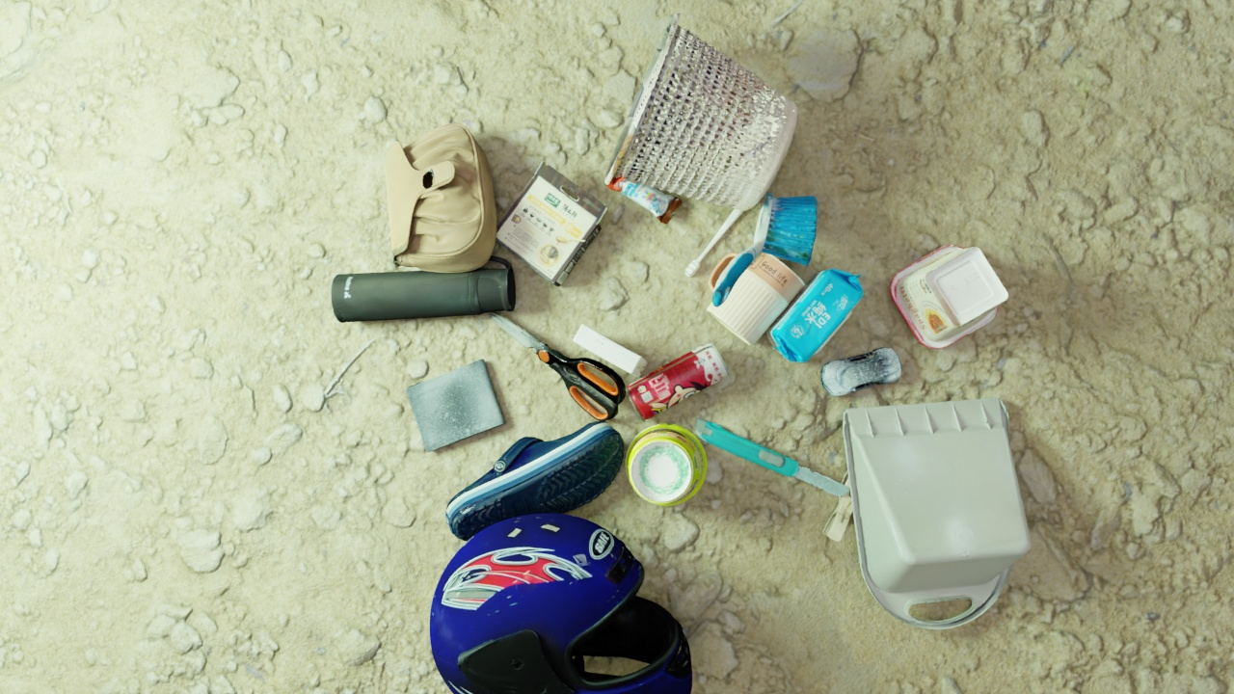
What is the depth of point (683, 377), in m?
1.155
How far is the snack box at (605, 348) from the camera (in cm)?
114.0
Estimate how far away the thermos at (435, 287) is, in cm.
122.3
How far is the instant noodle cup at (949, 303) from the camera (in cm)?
111.8
